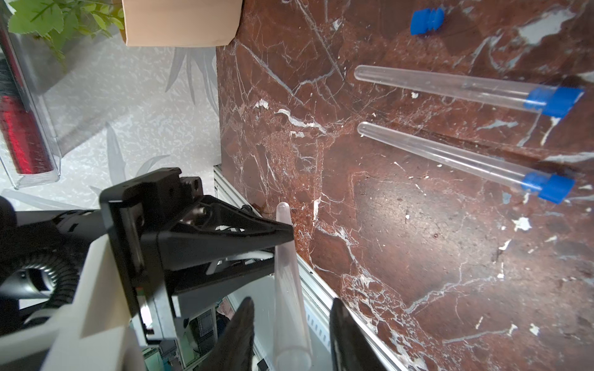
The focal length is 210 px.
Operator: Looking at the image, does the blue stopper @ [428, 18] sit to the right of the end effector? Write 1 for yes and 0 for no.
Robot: 1
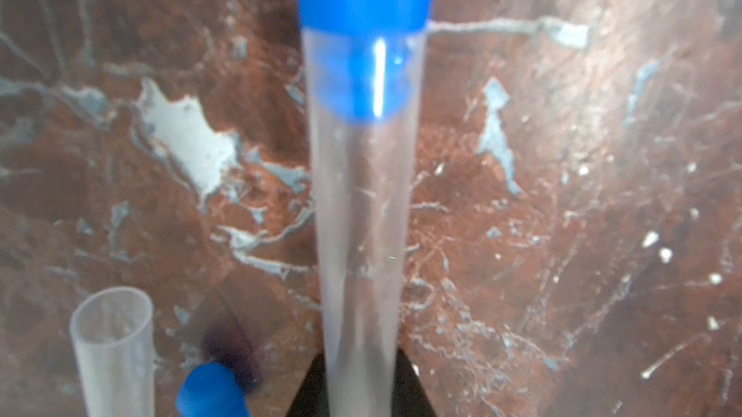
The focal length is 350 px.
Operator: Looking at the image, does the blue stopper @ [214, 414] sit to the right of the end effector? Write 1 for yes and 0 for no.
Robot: 0
